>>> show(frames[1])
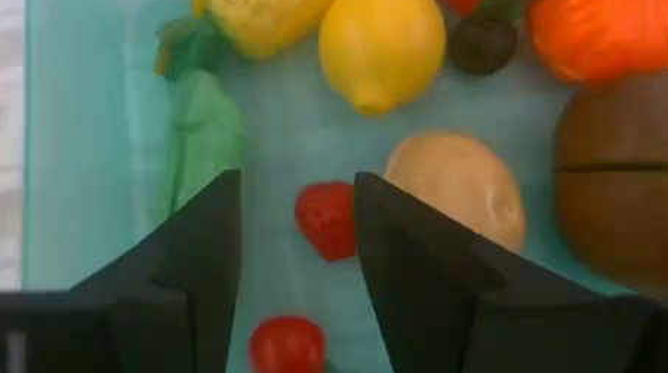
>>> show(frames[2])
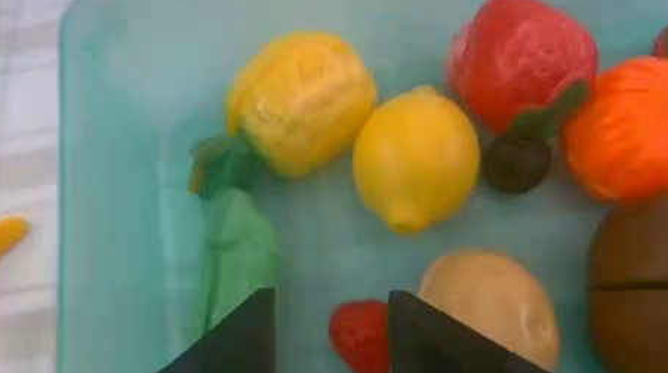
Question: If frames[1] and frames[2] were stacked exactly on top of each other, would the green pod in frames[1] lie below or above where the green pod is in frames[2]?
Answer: above

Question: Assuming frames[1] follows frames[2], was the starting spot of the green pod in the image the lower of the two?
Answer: yes

